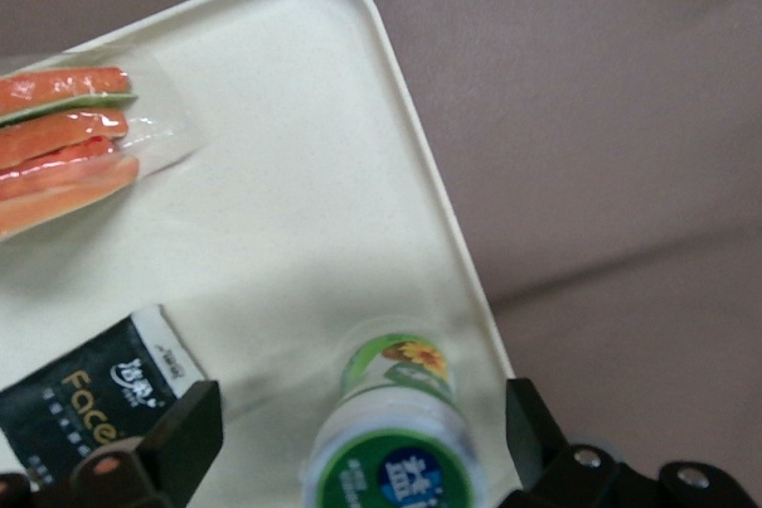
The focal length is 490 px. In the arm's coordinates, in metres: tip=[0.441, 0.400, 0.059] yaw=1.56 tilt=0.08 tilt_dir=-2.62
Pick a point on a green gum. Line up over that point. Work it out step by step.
Green gum: pixel (399, 445)
Spot straight below the gripper: (368, 384)
Offset right in the image ≈ 0.011 m
Offset up in the image ≈ -0.011 m
Image right, in the arm's axes = (cos(yaw), sin(yaw)) = (cos(1.56), sin(1.56)) = (0.011, 1.000)
Image up, in the arm's axes = (-sin(yaw), cos(yaw)) = (-1.000, 0.011)
Move = offset right × image right + offset up × image up = 0.011 × (0.011, 1.000) + (-0.011) × (-1.000, 0.011) = (0.011, 0.011) m
New position = tip + move = (0.441, 0.400) + (0.011, 0.011) = (0.452, 0.411) m
Distance to move = √(0.011² + 0.011²) = 0.016 m
Lined up already (within 0.02 m)? 0.016 < 0.02, so yes
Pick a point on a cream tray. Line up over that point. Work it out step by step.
Cream tray: pixel (305, 165)
Spot straight below the gripper: (368, 384)
Offset right in the image ≈ -0.033 m
Offset up in the image ≈ 0.074 m
Image right, in the arm's axes = (cos(yaw), sin(yaw)) = (cos(1.56), sin(1.56)) = (0.011, 1.000)
Image up, in the arm's axes = (-sin(yaw), cos(yaw)) = (-1.000, 0.011)
Move = offset right × image right + offset up × image up = -0.033 × (0.011, 1.000) + 0.074 × (-1.000, 0.011) = (-0.074, -0.032) m
New position = tip + move = (0.441, 0.400) + (-0.074, -0.032) = (0.367, 0.368) m
Distance to move = √((-0.074)² + (-0.032)²) = 0.081 m
Lined up already (within 0.02 m)? 0.081 ≥ 0.02, so no
